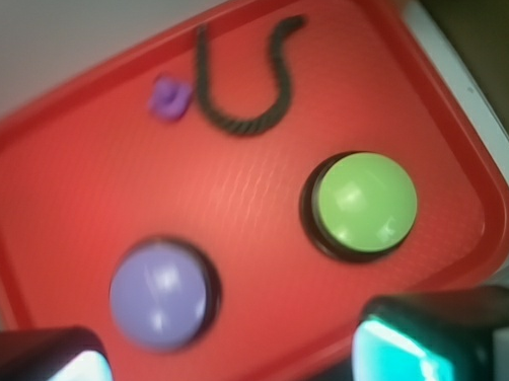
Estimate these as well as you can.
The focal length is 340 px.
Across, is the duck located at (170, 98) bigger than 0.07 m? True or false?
false
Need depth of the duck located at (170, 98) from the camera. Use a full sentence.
Along the camera's viewing axis, the duck located at (170, 98) is 282 mm out.
